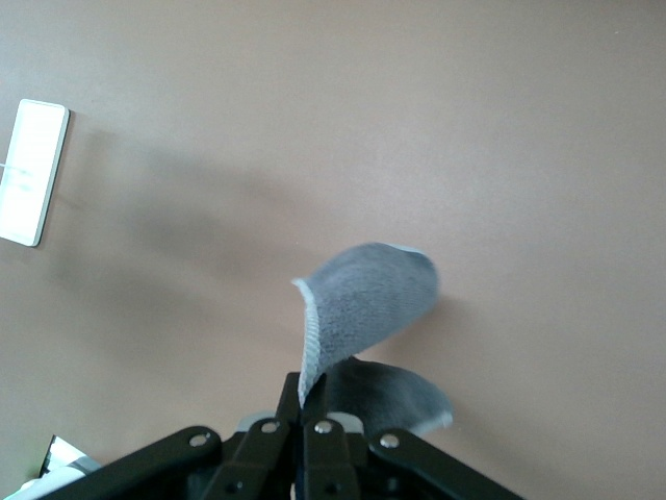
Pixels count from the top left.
<question>From where this photo was taken, how far away is the spot at pixel column 424, row 244, in inches?</question>
<answer>19.5 inches</answer>
<question>Any towel in view? (Y/N)</question>
<answer>Y</answer>
